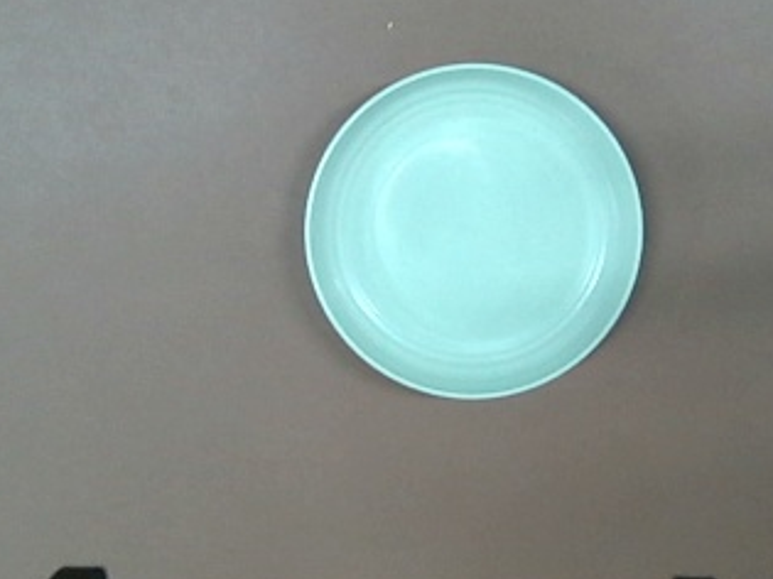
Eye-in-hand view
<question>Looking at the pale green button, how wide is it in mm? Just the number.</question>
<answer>190</answer>
